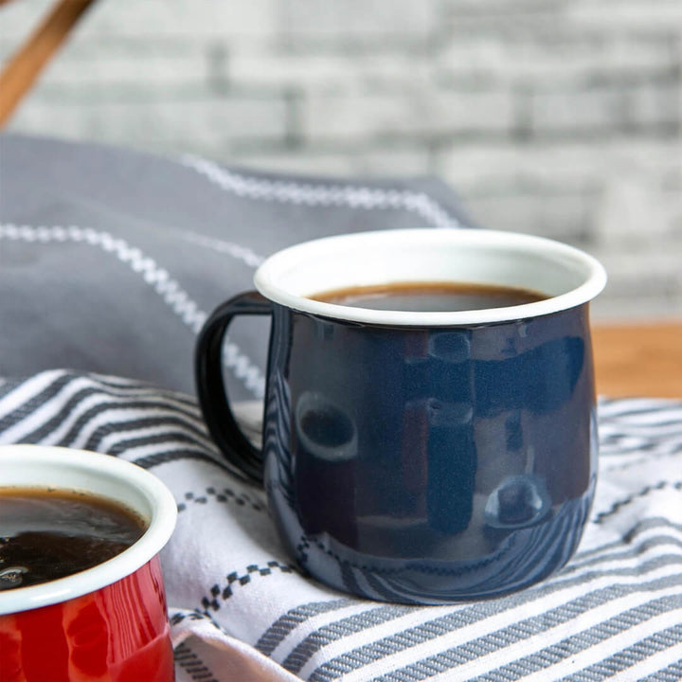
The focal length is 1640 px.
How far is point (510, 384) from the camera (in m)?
0.372
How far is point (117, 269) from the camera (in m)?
0.536
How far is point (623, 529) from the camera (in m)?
0.433
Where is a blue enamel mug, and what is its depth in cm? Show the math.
Pixel: (420, 414)
Edge pixels: (224, 303), (587, 513)
Size in pixels = √((587 - 224)² + (513 - 303)²) = 419 px
True size ≈ 9.8 cm
Depth = focal length × true size / size in pixels = 1640 × 9.8 / 419 = 38.4 cm
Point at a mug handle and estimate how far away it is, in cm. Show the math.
Pixel: (217, 385)
Edge pixels: (223, 304), (232, 463)
Size in pixels = √((232 - 223)² + (463 - 304)²) = 159 px
True size ≈ 4.2 cm
Depth = focal length × true size / size in pixels = 1640 × 4.2 / 159 = 43.3 cm
